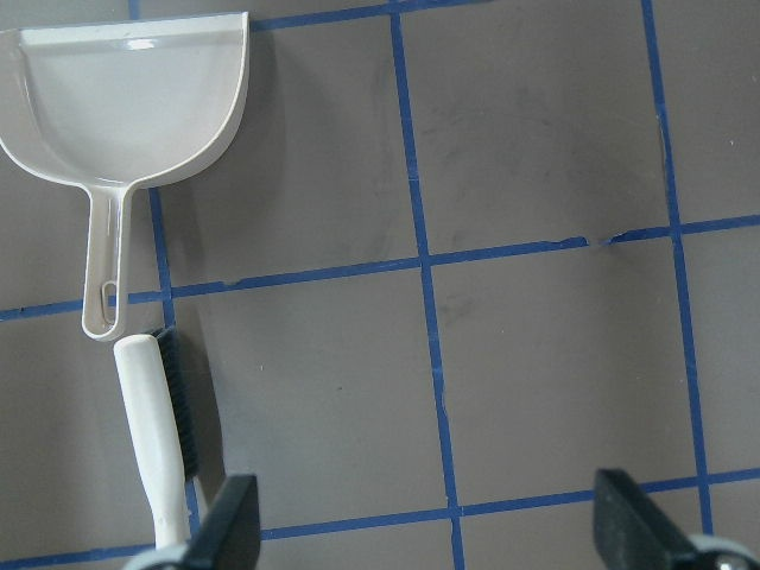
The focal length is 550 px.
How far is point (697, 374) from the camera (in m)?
0.519
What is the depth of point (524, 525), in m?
0.522
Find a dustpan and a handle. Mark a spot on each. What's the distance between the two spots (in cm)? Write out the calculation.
Dustpan: at (114, 109), depth ≈ 51.5 cm
Handle: at (103, 323), depth ≈ 46.5 cm
Difference across the image ≈ 19.8 cm
Depth difference = 51.5 - 46.5 = 5.0 cm
Straight-line distance = √(difference across the image² + depth difference²) = √(19.8² + 5.0²) = 20.4 cm
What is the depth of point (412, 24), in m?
0.513
